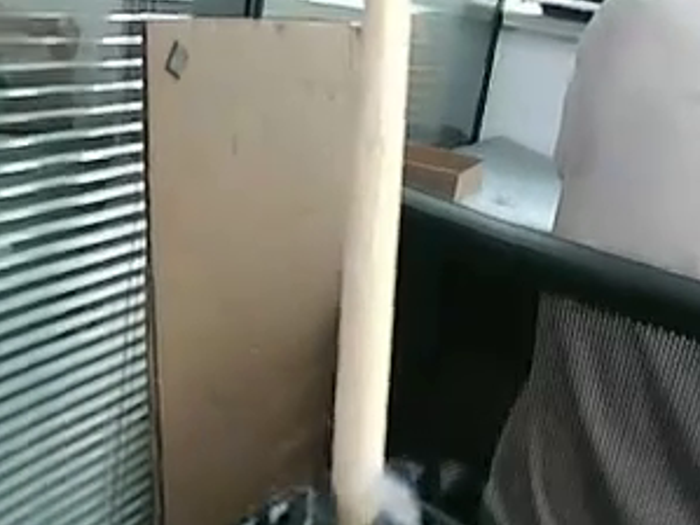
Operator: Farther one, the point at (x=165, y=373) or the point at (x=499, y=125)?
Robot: The point at (x=499, y=125)
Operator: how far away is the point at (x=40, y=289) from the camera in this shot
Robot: 111.9 cm
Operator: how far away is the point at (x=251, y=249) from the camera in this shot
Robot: 122.8 cm
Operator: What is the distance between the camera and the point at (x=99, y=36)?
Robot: 113.3 cm
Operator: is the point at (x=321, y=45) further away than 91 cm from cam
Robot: Yes
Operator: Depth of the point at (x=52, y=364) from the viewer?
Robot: 114.4 cm
